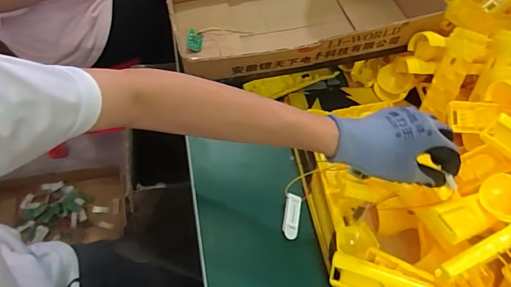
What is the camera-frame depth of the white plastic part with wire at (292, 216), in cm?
52.3
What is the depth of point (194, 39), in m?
0.647
